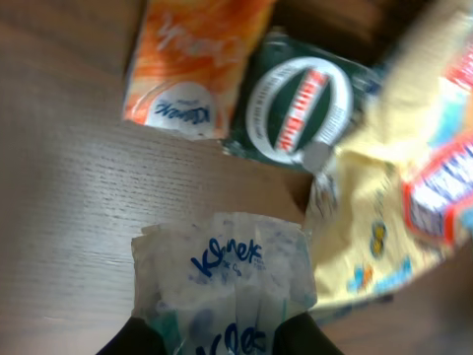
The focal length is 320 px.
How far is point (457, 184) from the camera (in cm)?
18.5
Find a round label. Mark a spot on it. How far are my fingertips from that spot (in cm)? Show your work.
Where the fingertips would meet: pixel (209, 291), depth: about 9.5 cm
Round label: pixel (322, 74), depth: about 15.4 cm
Ahead = object depth - fingertip depth = 15.4 - 9.5 = 5.9 cm
Right of the fingertips: about 5.4 cm
Down from the fingertips: about -8.4 cm
Straight-line distance = sqrt(ahead^2 + right^2 + down^2) = sqrt(5.9^2 + 5.4^2 + (-8.4)^2) = 11.6 cm
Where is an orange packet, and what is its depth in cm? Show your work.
Pixel: (200, 34)
Edge pixels: (138, 42), (243, 73)
Size in pixels = sqrt((243 - 138)^2 + (73 - 42)^2) = 109 px
True size: about 4.8 cm
Distance = focal length * true size / size in pixels = 320 * 4.8 / 109 = 14.1 cm
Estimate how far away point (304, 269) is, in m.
0.08
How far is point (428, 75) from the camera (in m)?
0.14
